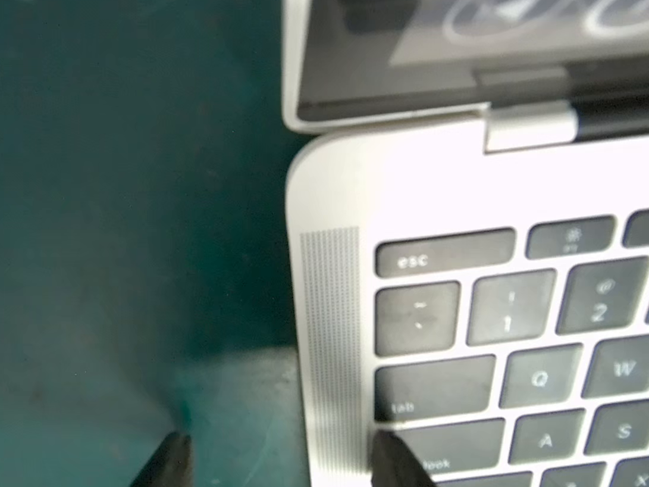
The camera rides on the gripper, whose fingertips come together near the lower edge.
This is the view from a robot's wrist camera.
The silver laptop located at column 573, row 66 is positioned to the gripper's right.
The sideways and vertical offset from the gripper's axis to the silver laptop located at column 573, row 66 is 4.8 centimeters right and 8.1 centimeters up.
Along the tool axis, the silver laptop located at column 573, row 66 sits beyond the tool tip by 0.9 centimeters.
